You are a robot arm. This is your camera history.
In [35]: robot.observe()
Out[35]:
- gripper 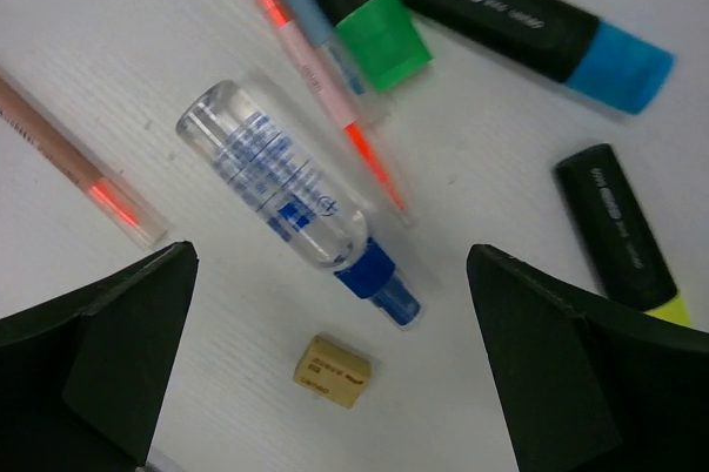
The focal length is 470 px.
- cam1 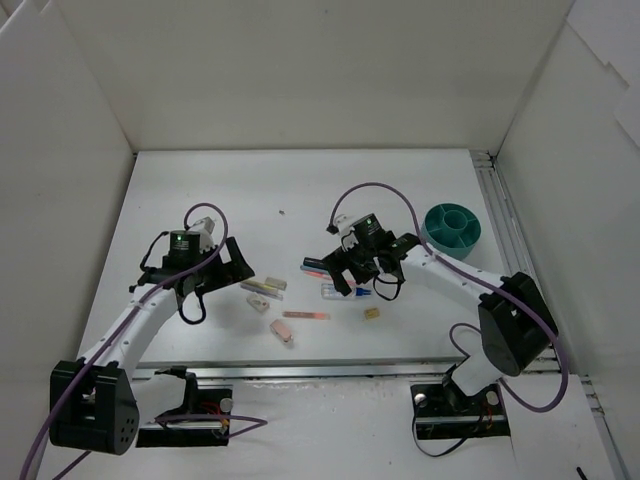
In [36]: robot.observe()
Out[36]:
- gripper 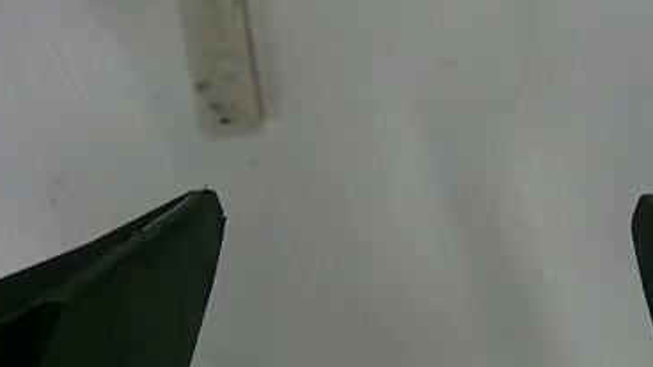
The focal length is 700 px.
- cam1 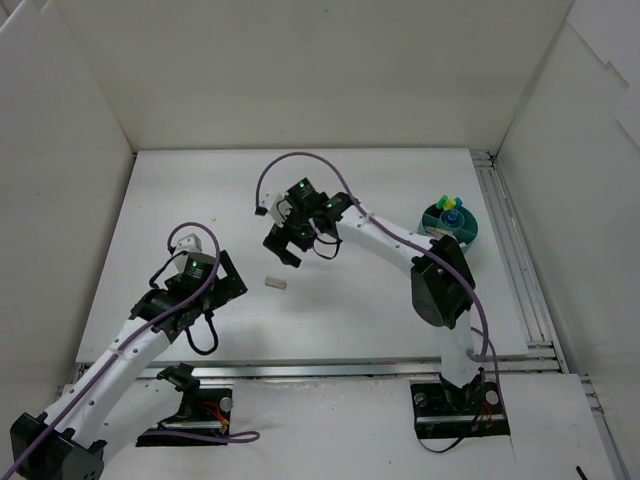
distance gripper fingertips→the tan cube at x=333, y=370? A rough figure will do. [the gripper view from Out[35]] 10 cm
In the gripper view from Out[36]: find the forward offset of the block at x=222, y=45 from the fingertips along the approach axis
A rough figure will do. 8 cm
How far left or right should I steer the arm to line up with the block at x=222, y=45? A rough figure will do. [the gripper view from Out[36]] 7 cm left
